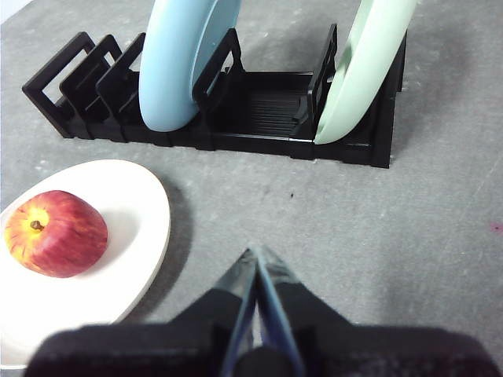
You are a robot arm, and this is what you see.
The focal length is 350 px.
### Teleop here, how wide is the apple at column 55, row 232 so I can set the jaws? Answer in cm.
7.5 cm

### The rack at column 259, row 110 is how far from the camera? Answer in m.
0.403 m

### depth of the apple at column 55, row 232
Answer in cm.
27.0 cm

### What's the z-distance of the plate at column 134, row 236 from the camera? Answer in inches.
13.1 in

